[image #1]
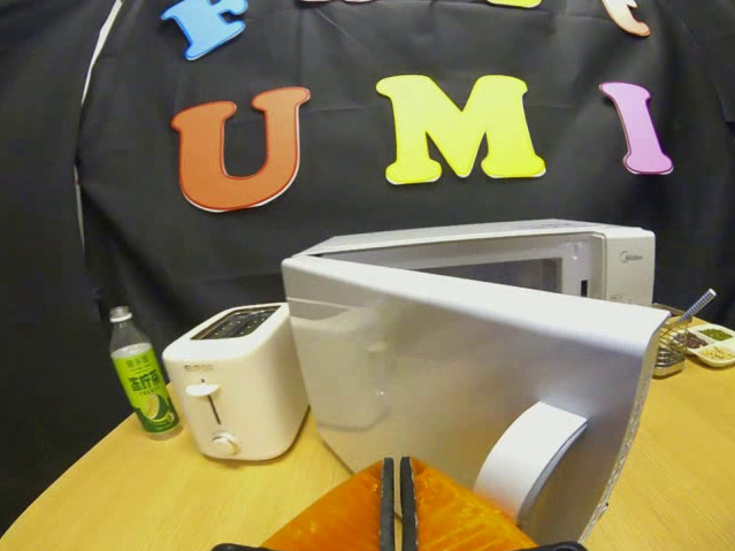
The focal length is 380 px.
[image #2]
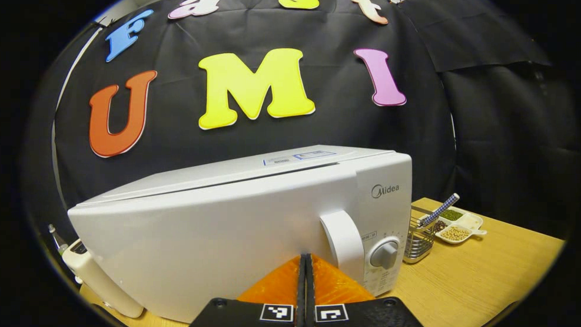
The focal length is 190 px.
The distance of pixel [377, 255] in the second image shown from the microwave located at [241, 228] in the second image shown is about 13.5 cm.
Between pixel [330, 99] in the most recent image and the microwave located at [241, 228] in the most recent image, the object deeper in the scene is pixel [330, 99] in the most recent image.
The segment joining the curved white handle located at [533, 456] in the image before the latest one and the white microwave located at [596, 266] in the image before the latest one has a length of 31.9 cm.
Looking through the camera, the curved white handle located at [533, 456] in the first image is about 10.0 cm away.
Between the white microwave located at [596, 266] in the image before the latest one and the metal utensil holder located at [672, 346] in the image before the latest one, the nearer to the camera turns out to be the white microwave.
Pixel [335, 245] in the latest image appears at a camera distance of 11.3 cm.
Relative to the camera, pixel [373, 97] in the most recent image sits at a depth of 58.2 cm.
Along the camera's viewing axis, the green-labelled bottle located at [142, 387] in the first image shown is 38.7 cm out.
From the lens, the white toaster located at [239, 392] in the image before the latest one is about 34.1 cm away.
